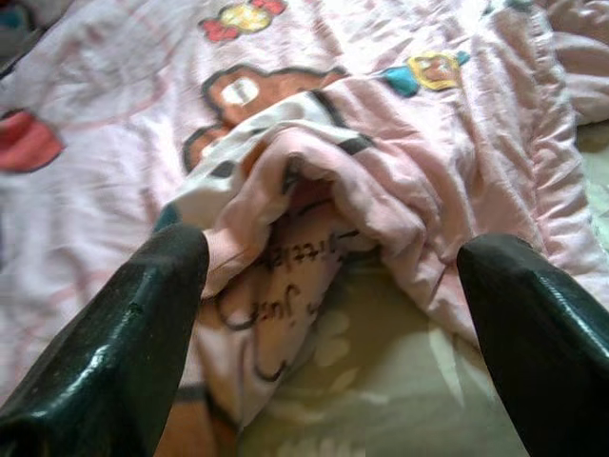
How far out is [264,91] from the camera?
417 millimetres

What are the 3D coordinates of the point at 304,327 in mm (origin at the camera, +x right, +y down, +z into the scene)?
(-2, 66, 255)

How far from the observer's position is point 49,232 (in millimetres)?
325

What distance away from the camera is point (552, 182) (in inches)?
12.40

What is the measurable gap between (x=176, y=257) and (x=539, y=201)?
0.320 meters

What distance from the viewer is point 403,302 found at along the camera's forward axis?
0.293m

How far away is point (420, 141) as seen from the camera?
298mm

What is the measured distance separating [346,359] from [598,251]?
0.704 feet

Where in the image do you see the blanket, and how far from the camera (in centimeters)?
(313, 199), 24.9 centimeters

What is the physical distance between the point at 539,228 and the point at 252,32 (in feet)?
1.289

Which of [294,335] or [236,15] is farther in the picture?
[236,15]

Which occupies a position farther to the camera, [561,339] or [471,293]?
[471,293]

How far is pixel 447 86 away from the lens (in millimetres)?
353

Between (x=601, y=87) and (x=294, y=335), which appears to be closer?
(x=294, y=335)

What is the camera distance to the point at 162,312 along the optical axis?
6.9 cm

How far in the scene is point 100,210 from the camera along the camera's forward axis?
1.108 ft

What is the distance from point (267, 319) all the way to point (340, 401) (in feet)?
0.267

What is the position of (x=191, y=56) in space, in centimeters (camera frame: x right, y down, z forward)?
(-13.7, -20.4, 44.9)
